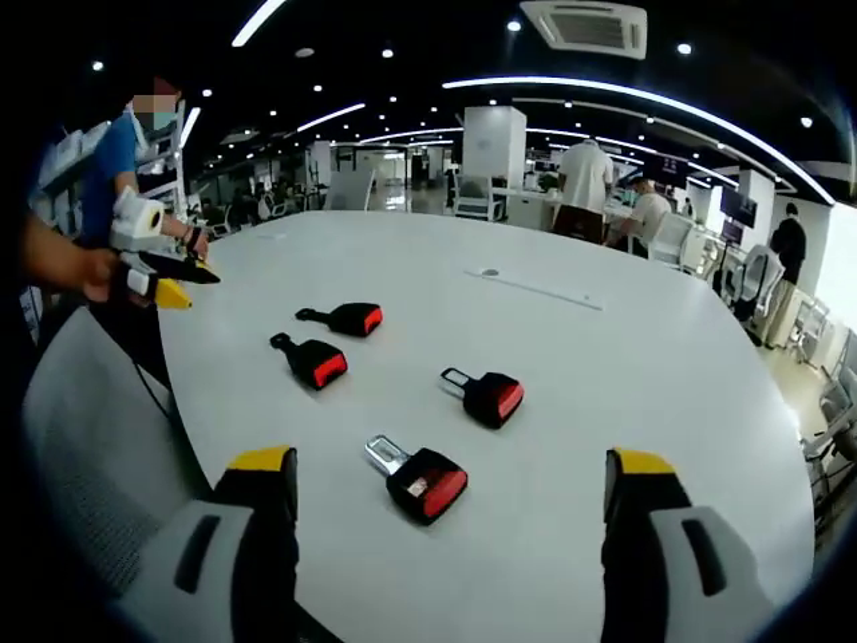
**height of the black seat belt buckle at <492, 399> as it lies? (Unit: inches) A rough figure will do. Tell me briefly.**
The black seat belt buckle at <492, 399> stands 1 in high.

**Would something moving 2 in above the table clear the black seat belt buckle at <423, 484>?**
Yes

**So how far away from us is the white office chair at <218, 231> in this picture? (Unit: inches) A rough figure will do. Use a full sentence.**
The picture puts the white office chair at <218, 231> at a depth of 146 in.

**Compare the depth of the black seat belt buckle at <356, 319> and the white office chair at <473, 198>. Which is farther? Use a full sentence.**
Between the black seat belt buckle at <356, 319> and the white office chair at <473, 198>, the greater distance from the camera belongs to the white office chair.

